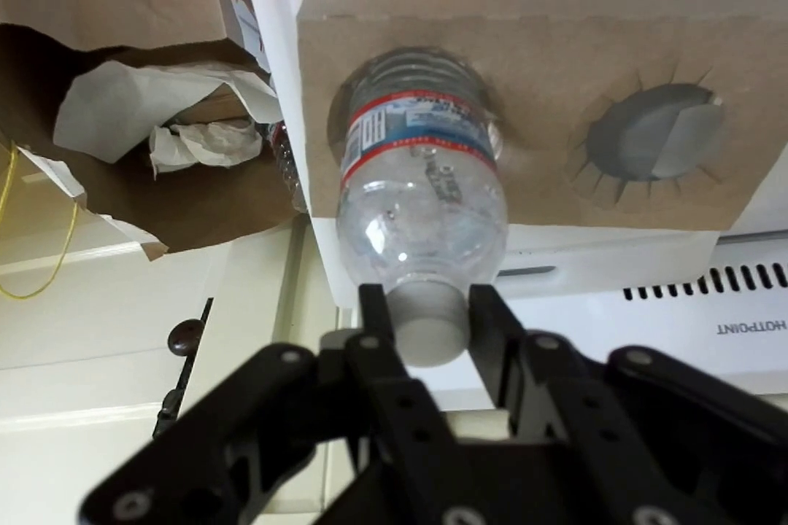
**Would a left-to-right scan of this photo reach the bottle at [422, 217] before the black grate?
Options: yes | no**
yes

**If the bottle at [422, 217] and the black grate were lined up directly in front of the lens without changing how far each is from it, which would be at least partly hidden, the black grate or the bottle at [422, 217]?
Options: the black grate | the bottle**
the black grate

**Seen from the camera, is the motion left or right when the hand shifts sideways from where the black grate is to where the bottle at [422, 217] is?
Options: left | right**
left

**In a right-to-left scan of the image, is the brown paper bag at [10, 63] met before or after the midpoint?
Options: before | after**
after

